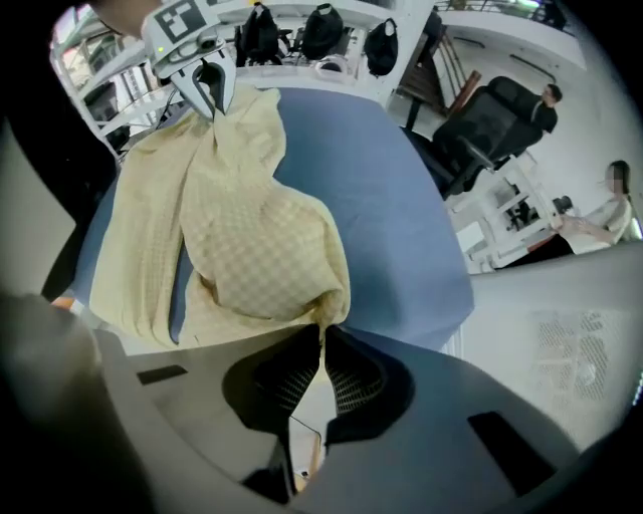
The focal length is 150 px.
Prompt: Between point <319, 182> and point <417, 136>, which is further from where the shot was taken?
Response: Point <417, 136>.

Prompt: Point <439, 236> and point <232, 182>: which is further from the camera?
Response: Point <439, 236>.

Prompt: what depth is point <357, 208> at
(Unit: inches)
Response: Around 6.9 in.

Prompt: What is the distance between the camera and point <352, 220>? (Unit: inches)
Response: Around 6.6 in.

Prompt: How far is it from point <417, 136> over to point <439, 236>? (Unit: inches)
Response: Around 41.5 in.

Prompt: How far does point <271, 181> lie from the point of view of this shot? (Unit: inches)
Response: Around 6.2 in.

